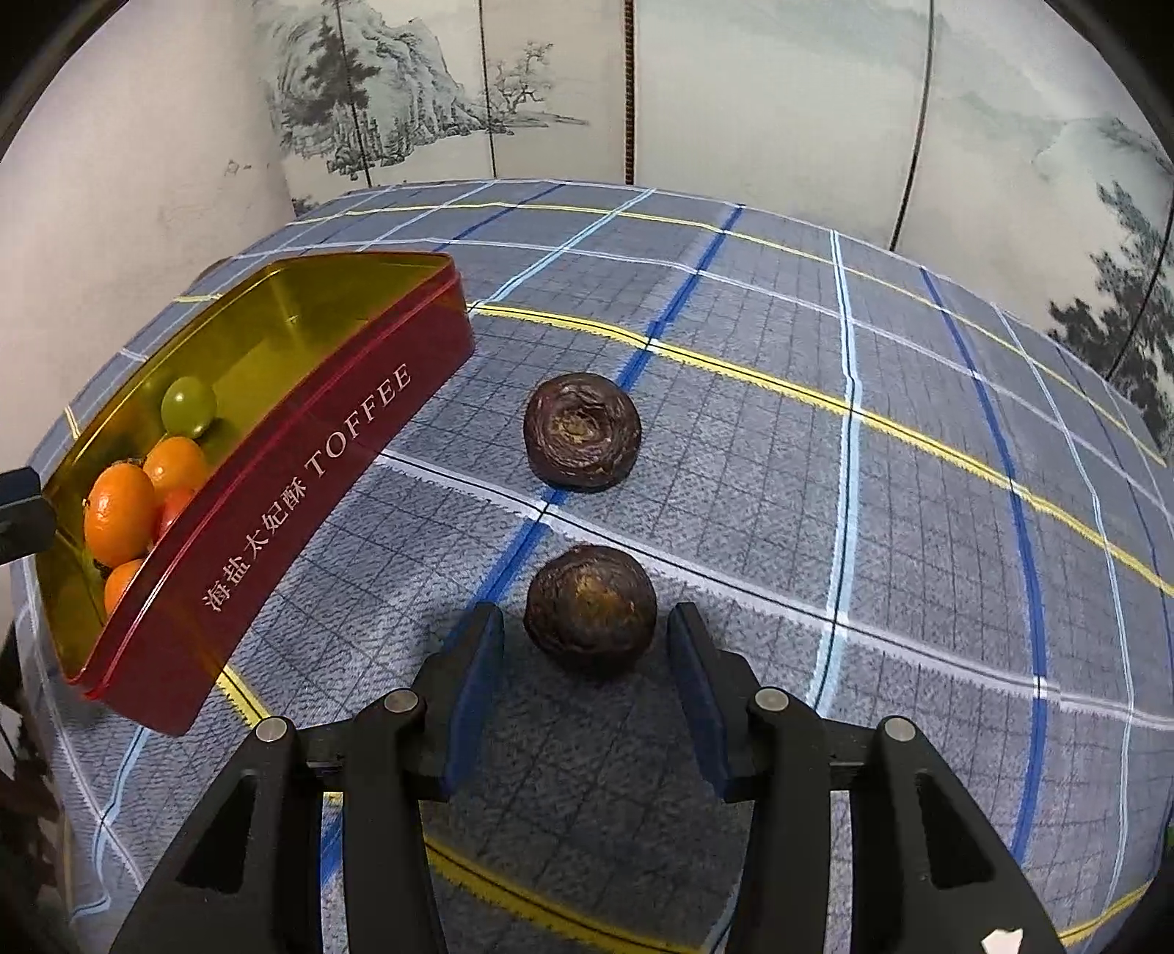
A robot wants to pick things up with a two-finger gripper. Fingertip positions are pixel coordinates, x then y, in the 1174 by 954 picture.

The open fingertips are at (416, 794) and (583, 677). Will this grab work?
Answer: No

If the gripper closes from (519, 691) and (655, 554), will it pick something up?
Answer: Yes

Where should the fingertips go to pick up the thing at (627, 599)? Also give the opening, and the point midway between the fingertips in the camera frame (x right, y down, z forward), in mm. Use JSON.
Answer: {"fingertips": [[492, 620], [724, 623]], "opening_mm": 66, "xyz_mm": [7, 35, 122]}

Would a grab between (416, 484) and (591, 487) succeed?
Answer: No

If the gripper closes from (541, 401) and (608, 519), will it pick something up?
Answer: Yes

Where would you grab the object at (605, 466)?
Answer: [[497, 453], [668, 446]]

